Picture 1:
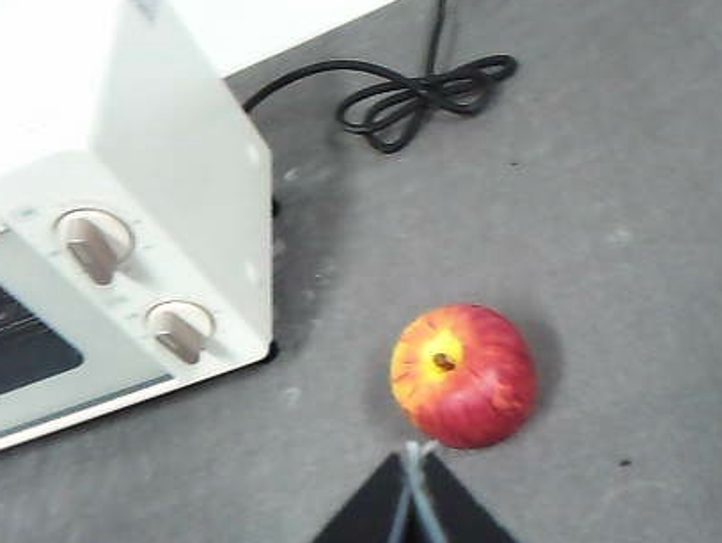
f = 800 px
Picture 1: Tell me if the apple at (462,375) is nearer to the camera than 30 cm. no
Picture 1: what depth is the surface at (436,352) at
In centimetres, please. 40
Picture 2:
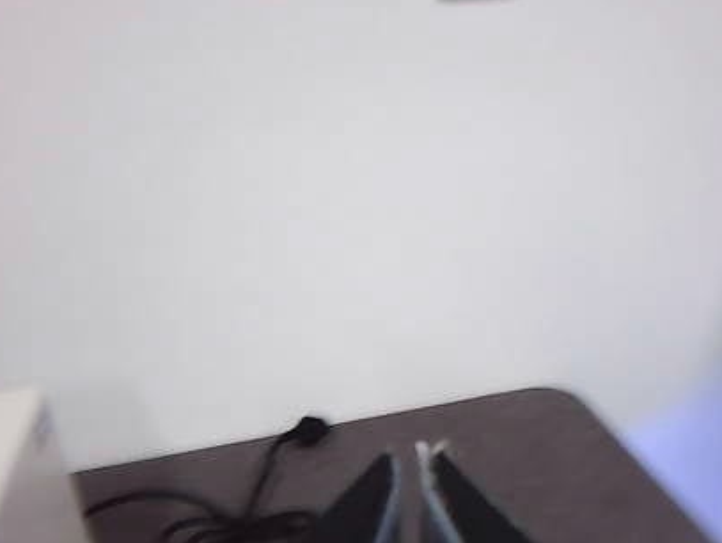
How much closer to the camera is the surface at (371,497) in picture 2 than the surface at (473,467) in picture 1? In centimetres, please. 31
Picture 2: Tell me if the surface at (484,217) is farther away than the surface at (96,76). yes
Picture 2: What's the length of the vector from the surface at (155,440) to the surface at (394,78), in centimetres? 48
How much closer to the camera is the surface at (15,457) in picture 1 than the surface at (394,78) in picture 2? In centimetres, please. 24
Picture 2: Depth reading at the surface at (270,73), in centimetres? 78
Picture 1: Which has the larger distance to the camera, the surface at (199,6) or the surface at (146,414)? surface at (199,6)
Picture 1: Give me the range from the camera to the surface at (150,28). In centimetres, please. 49
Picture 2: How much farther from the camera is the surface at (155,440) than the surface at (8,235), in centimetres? 12
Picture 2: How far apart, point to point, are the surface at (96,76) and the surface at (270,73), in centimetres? 15
